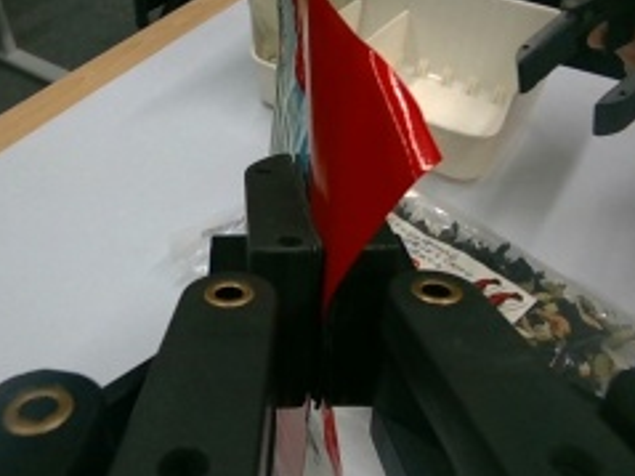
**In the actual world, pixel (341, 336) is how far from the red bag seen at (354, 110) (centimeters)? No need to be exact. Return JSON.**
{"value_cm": 3}

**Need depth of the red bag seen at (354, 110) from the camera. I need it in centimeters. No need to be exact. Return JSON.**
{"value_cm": 8}

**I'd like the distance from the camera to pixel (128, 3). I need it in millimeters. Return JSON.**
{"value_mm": 2116}

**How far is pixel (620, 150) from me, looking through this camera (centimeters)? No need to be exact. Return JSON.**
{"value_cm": 50}

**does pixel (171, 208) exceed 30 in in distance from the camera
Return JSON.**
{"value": false}

